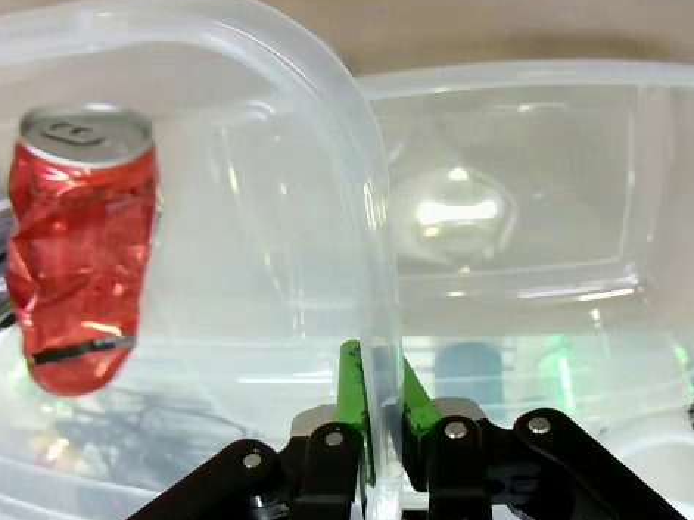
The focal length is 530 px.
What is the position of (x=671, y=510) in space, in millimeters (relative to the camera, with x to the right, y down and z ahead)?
(57, 45, 75)

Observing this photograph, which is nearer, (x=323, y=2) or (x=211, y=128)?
(x=323, y=2)

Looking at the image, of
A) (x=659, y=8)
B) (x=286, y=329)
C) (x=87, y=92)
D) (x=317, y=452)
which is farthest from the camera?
(x=286, y=329)

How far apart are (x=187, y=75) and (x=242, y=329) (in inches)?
7.32

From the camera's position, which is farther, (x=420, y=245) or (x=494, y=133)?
(x=420, y=245)

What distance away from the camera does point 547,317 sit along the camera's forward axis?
36.6cm

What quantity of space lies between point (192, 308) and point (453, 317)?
0.629 feet

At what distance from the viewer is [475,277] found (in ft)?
1.191

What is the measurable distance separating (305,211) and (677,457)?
384 millimetres

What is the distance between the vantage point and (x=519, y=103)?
0.294 metres

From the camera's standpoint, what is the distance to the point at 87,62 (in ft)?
0.998

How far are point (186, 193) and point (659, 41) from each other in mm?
313

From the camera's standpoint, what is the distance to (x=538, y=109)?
0.294 meters

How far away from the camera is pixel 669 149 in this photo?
0.962 feet

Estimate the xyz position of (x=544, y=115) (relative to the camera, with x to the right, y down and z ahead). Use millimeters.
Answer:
(117, -86, 296)

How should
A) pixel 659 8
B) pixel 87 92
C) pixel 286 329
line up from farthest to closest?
pixel 286 329
pixel 87 92
pixel 659 8

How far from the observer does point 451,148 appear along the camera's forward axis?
1.035 feet

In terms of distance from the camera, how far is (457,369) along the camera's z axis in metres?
0.382

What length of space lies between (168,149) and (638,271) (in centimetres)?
33.4

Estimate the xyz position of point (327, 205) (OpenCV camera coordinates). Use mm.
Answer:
(-12, -34, 335)

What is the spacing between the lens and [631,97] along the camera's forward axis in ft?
0.921

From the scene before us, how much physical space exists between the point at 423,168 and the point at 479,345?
0.454ft

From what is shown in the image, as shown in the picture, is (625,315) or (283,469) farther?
(625,315)
